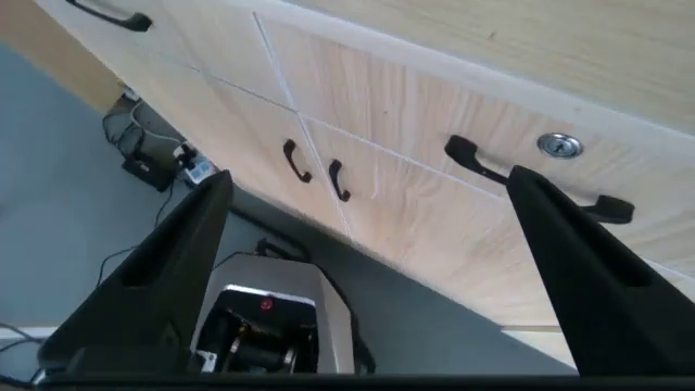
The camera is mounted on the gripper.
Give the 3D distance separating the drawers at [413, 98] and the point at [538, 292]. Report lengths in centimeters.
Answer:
45
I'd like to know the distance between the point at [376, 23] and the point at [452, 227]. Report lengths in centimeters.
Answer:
32
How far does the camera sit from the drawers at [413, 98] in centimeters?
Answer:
25
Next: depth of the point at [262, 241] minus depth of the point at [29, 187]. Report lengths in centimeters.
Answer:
-21
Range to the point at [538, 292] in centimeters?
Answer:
56
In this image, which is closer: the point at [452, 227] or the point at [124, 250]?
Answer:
point at [452, 227]
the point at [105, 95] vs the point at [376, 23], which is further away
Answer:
point at [105, 95]
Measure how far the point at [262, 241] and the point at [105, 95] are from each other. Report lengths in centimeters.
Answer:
87
